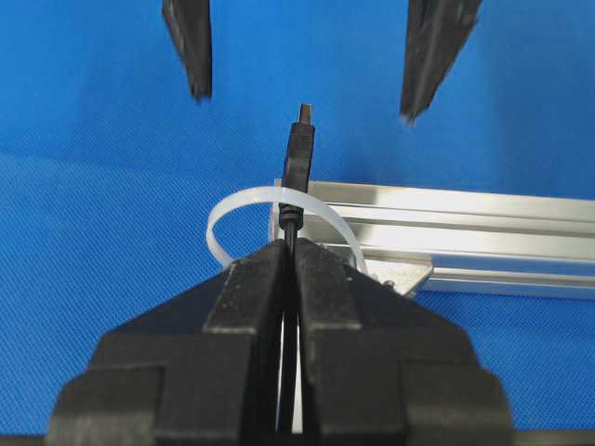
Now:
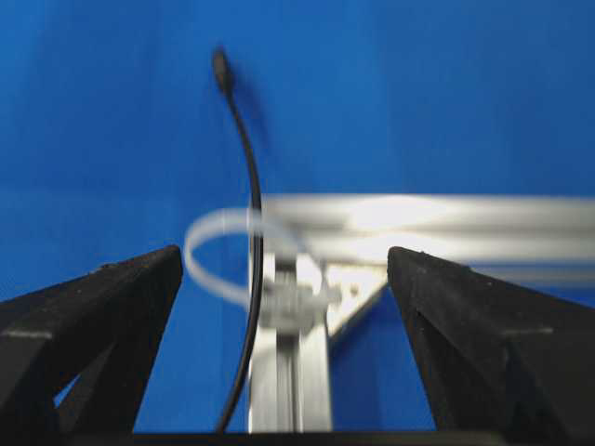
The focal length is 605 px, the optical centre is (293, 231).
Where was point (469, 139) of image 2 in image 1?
[511, 133]
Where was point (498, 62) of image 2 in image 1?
[542, 54]
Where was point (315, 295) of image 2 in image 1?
hidden
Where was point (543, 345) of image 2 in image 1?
on the gripper
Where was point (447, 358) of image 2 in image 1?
on the gripper
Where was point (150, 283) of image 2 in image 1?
on the gripper
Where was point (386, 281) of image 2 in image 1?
[424, 277]
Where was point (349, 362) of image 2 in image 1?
hidden
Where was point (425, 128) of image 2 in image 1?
[463, 118]
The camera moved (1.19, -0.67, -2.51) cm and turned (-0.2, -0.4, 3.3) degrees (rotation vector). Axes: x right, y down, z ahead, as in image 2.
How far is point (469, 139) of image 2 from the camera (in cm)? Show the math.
Same point in image 1: (511, 133)
Lens distortion: small
Corrected for the turn = (511, 133) rotated by (0.2, 0.4, -3.3) degrees = (510, 118)
Shift in x = 510 − 469 = 41 px
Pixels from centre = 510 − 293 = 217 px
Depth = (focal length × move right − pixels from centre × move ahead) / shift = (605 × 1.19 − 217 × (-2.51)) / 41 = (719.95 − (-544.67)) / 41 = 1264.62 / 41 = 30.8 cm
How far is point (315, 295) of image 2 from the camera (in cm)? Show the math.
Same point in image 1: hidden, so can't triangulate
Depth ≈ 22.1 cm
